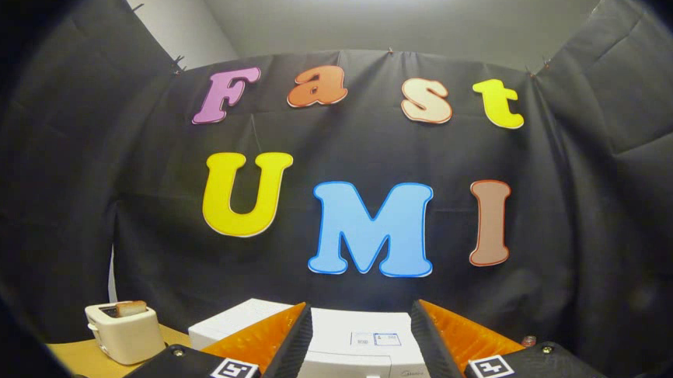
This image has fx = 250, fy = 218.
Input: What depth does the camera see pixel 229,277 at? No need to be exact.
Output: 0.66 m.
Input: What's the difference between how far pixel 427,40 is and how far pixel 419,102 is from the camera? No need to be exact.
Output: 0.87 m.
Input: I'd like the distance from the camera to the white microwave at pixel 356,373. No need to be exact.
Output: 0.27 m.
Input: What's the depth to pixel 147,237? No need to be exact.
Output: 0.70 m.
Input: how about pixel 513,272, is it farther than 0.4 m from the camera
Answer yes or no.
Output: Yes.
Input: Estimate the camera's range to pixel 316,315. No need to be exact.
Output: 0.48 m.
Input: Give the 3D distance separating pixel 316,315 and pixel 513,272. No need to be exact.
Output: 0.57 m.
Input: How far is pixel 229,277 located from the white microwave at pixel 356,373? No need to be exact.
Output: 0.51 m.
